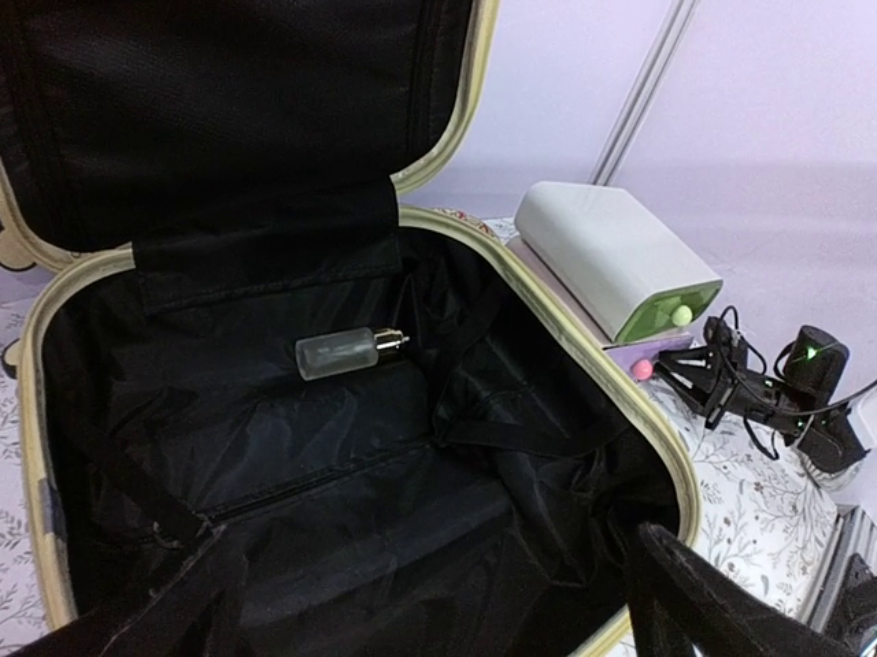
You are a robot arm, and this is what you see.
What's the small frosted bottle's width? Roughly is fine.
4 cm
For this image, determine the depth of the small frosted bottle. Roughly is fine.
41 cm
